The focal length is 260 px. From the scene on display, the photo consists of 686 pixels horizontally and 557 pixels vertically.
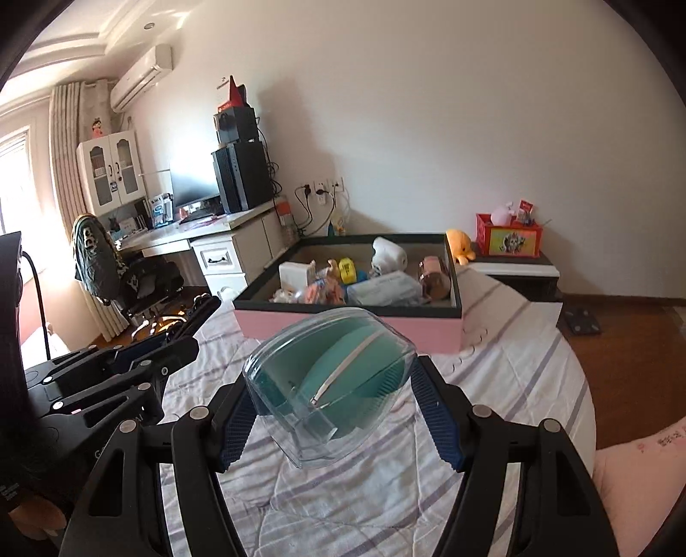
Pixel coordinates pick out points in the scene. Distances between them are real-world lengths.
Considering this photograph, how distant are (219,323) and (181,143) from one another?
1.917 m

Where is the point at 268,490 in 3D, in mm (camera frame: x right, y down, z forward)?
(-55, 155, 160)

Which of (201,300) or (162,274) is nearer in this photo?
(201,300)

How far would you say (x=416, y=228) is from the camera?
1.388 m

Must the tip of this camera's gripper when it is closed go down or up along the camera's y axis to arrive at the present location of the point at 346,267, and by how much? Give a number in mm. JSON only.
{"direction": "up", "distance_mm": 79}

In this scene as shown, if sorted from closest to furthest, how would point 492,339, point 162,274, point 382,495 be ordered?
point 382,495 → point 492,339 → point 162,274

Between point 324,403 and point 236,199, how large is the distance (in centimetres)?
137.5

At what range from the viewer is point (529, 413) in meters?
0.172

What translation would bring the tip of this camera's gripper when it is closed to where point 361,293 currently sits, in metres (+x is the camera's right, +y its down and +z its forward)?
(0.029, -0.037, 0.211)

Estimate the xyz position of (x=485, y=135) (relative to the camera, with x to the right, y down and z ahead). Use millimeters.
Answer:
(753, -809, 1014)

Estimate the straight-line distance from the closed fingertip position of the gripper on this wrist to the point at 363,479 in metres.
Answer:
0.112

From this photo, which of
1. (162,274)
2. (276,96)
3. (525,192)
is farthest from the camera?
(162,274)

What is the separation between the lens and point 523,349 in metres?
0.238

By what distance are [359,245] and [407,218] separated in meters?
1.005

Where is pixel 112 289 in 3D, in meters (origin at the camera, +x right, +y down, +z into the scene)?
(-1.413, -0.026, 1.202)

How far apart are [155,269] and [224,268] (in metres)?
0.795

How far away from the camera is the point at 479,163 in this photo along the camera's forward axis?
110.3 cm

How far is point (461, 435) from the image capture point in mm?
62

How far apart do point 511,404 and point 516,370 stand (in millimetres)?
46

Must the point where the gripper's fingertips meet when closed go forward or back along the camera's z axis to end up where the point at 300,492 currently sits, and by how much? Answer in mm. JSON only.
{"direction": "forward", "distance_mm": 30}

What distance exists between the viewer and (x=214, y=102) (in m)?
1.287

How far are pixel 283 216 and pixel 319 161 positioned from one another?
1.231 ft

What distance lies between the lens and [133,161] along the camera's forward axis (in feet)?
5.348

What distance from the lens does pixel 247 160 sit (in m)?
1.197

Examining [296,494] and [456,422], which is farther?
[296,494]

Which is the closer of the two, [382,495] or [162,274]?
[382,495]

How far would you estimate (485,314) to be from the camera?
0.304 m
